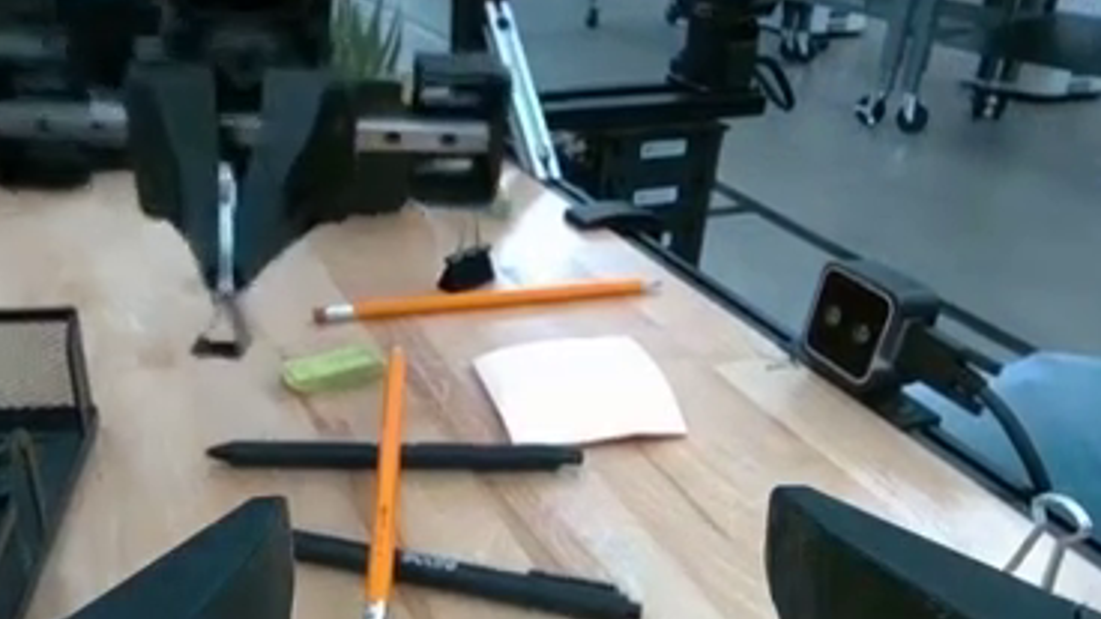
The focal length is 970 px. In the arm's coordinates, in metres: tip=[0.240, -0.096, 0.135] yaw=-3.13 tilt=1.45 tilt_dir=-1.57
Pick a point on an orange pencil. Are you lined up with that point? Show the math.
Orange pencil: at (387, 479)
Going straight down, the gripper lands: below the picture
Gap right in the picture ≈ -0.022 m
Gap up in the picture ≈ 0.200 m
Picture right, in the arm's axes = (cos(yaw), sin(yaw)) = (cos(-3.13), sin(-3.13)) = (-1.000, -0.012)
Picture up, in the arm's axes = (-sin(yaw), cos(yaw)) = (0.012, -1.000)
Move = gap right * picture right + gap up * picture up = -0.022 * (-1.000, -0.012) + 0.200 * (0.012, -1.000) = (0.024, -0.200) m
Goal = tip + move = (0.240, -0.096) + (0.024, -0.200) = (0.264, -0.296) m
Distance to move = sqrt(0.024^2 + (-0.200)^2) = 0.201 m
Lined up (within 0.02 m)? 0.201 >= 0.02, so no
